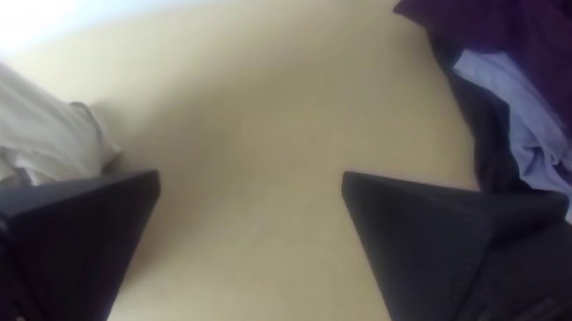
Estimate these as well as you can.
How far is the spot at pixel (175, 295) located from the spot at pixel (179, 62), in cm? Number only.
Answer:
28.9
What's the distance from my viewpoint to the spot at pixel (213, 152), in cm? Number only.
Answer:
27.9
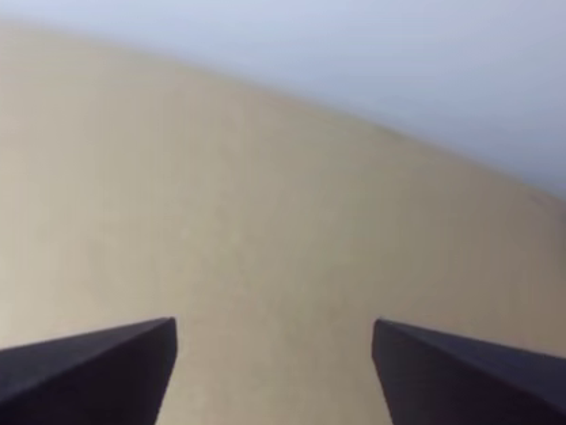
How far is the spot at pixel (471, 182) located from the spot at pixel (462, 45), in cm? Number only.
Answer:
21.9
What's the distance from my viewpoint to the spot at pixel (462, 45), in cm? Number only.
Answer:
66.2
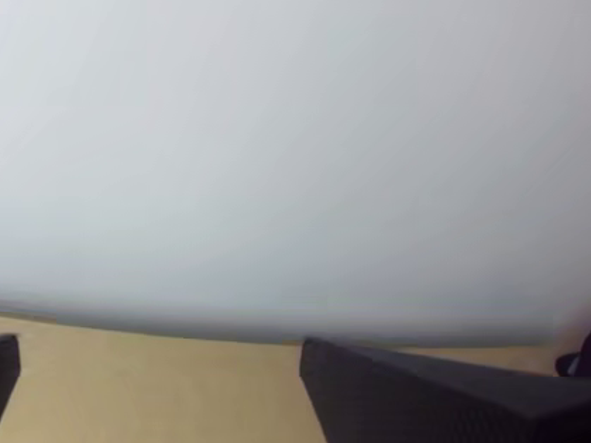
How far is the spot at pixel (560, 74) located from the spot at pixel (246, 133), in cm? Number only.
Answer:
52.1
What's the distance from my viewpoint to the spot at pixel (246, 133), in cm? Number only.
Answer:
57.5
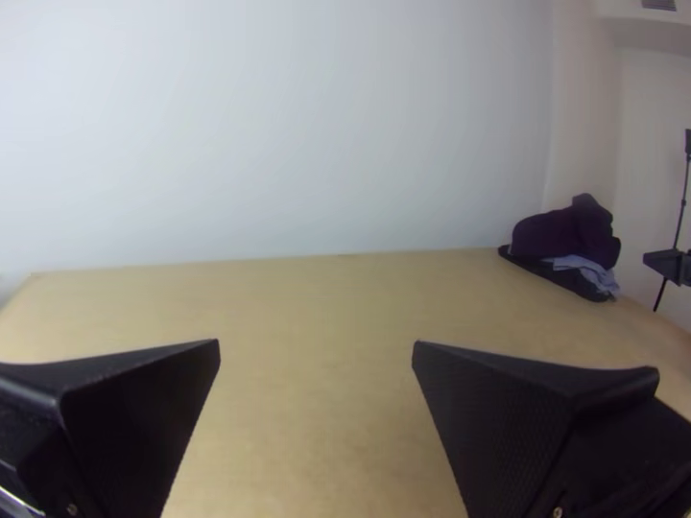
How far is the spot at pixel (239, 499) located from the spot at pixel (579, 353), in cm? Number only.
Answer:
44.6
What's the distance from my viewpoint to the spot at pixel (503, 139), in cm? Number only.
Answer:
89.9
